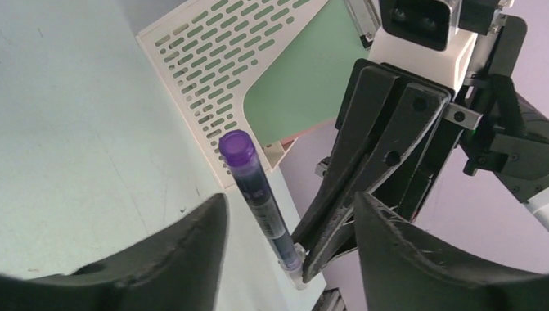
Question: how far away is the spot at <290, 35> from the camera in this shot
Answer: about 17.6 in

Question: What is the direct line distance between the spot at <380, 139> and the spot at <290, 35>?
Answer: about 11.5 in

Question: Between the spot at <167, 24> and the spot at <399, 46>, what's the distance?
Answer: about 14.5 in

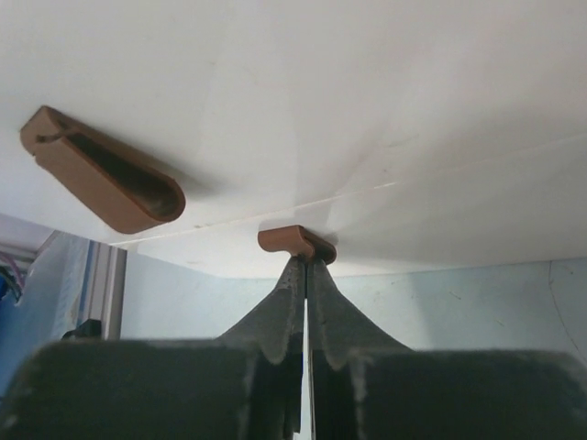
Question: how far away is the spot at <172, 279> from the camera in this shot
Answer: about 12.0 in

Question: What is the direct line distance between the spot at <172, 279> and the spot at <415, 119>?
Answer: about 10.5 in

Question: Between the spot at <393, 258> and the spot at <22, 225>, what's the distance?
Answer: about 23.5 in

